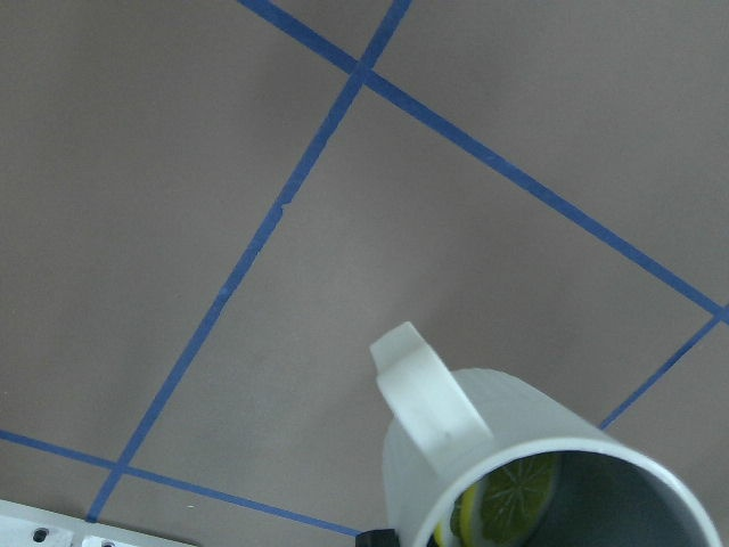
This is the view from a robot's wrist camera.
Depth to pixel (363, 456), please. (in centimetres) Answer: 50.1
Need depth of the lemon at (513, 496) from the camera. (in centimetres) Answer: 20.0
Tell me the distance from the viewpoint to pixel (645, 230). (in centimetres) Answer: 41.8
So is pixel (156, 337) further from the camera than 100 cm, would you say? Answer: no
